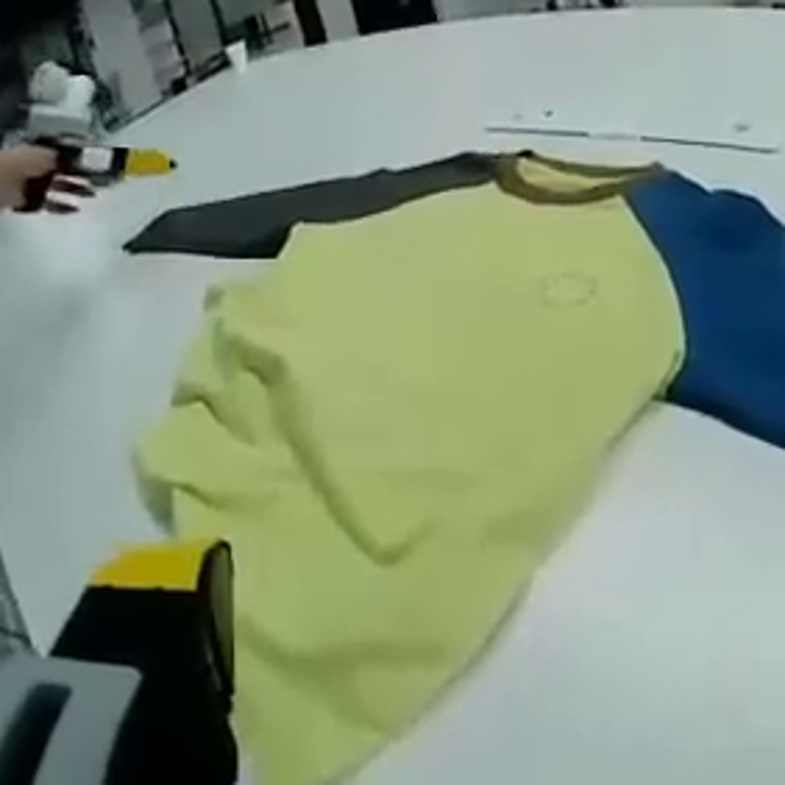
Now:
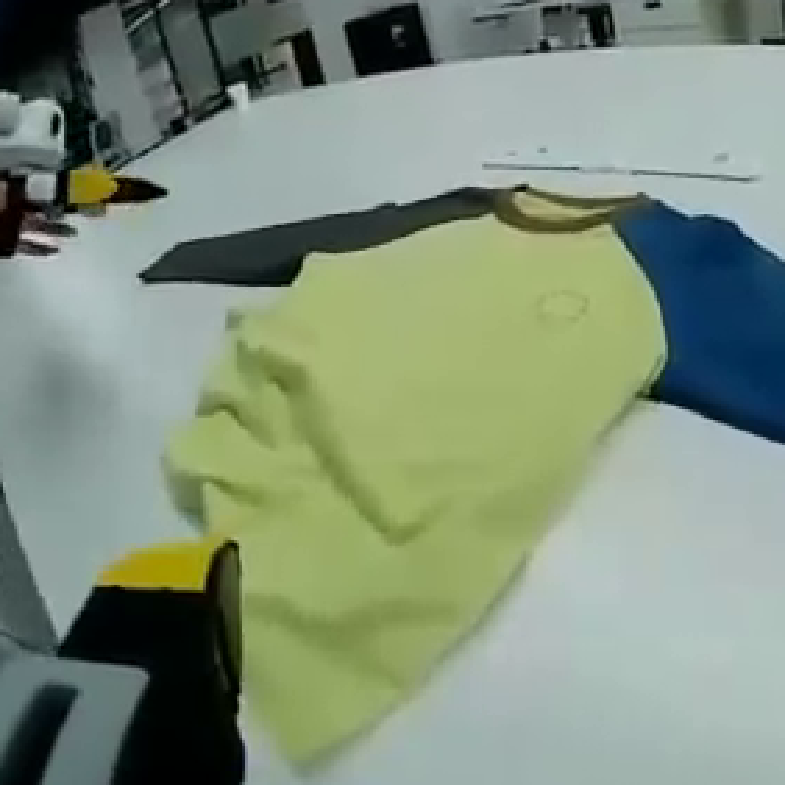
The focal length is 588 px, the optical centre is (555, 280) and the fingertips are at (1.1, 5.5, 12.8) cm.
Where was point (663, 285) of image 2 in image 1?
[679, 266]
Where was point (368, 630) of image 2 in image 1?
[347, 669]
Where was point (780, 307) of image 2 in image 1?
out of view
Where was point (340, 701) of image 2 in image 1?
[322, 739]
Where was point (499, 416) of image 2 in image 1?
[497, 417]
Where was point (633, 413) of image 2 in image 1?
[646, 417]
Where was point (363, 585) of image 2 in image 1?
[341, 620]
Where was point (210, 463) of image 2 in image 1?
[179, 468]
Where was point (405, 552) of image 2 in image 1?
[391, 574]
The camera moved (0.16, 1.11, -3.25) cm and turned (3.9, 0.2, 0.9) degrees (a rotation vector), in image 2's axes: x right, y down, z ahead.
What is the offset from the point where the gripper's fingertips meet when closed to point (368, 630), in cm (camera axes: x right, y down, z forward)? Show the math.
Same point in image 1: (347, 669)
Lens distortion: too large to triangulate
Estimated depth ~ 18.7 cm
Right of the camera ~ -7.1 cm
Down from the camera ~ 13.3 cm
From the fingertips = (right, down, depth) - fingertips = (-7.1, 13.3, 18.7) - (1.1, 5.5, 12.8) = (-8.2, 7.8, 5.9) cm
Is that point where the fingertips would close? no
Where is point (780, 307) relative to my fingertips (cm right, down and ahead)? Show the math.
Same point in image 1: out of view, so can't triangulate
Estimated depth ~ 31.8 cm
Right of the camera ~ 12.9 cm
Down from the camera ~ 1.5 cm
From the fingertips = (right, down, depth) - fingertips = (12.9, 1.5, 31.8) - (1.1, 5.5, 12.8) = (11.8, -4.0, 19.0) cm
Is that point where the fingertips would close? no
